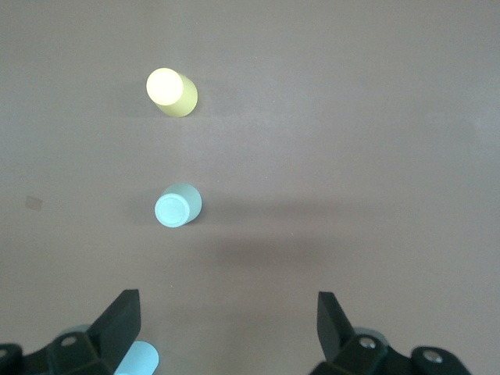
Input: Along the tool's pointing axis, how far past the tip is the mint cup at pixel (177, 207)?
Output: about 12.8 inches
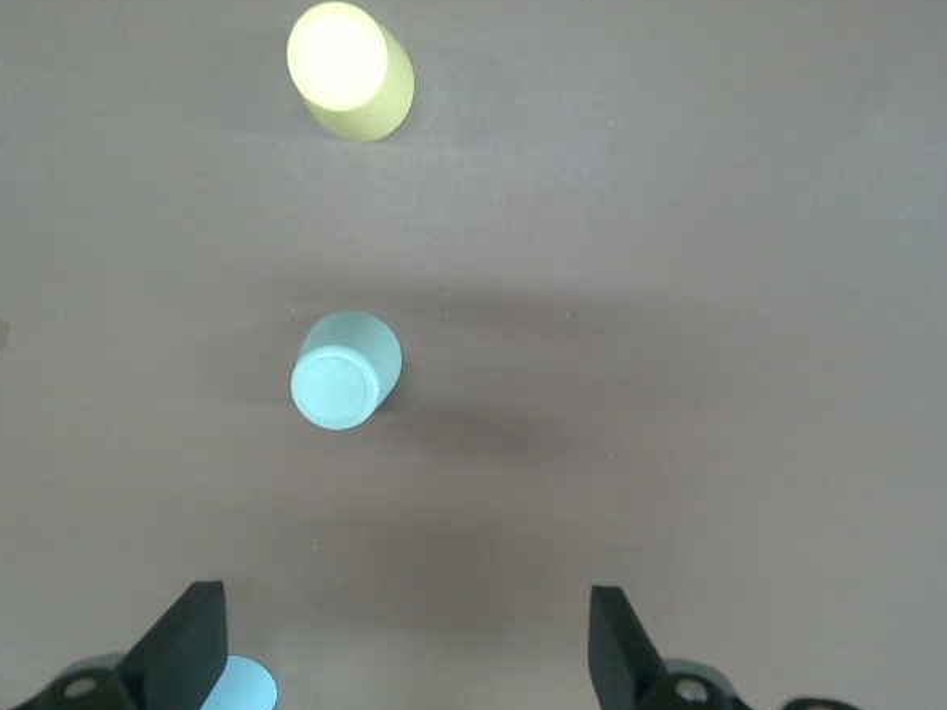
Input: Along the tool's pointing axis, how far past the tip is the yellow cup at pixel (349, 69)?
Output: about 8.1 inches
